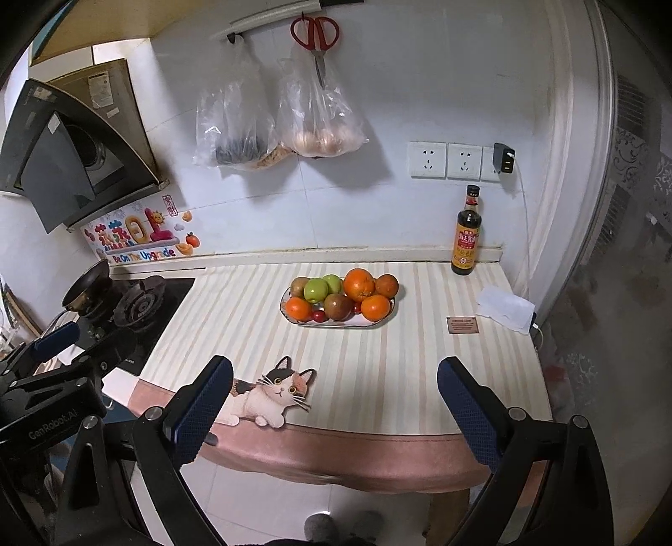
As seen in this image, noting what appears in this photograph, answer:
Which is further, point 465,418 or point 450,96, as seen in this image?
point 450,96

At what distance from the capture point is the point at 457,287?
2.035 feet

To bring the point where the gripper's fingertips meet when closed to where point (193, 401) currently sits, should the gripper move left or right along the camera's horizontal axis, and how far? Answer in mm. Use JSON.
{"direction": "left", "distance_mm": 52}

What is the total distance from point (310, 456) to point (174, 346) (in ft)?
1.55

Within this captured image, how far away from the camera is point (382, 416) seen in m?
0.42

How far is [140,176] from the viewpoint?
522 mm

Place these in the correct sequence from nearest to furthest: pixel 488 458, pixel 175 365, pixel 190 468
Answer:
pixel 488 458 → pixel 175 365 → pixel 190 468

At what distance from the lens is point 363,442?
390mm

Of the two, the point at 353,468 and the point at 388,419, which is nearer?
the point at 353,468

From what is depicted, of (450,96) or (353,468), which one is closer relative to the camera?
(353,468)

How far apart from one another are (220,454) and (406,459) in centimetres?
37.8

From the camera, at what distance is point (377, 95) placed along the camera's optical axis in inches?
17.12

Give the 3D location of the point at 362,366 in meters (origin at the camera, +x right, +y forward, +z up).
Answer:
(0.056, 0.505, -0.163)

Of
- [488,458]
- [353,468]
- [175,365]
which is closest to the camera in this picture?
[488,458]

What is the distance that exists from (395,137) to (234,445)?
71.9 cm

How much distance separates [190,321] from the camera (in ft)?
2.18

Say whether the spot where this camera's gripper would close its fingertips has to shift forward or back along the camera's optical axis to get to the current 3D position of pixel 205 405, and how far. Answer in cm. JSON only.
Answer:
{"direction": "back", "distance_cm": 4.6}

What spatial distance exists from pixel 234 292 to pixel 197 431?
0.70 metres

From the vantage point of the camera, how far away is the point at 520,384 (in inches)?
15.79

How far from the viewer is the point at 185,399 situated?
7.7 centimetres

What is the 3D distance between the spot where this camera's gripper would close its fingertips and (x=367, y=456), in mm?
353

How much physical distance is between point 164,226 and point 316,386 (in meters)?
0.75

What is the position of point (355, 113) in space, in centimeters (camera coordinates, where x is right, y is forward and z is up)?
(3.9, 40.6, 32.0)

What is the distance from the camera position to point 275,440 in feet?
1.34

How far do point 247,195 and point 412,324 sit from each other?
0.54m

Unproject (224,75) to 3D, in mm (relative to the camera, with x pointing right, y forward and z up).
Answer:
(-213, 347, 408)

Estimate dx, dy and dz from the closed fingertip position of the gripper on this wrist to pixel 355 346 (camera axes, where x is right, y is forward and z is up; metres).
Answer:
(0.045, 0.414, -0.093)
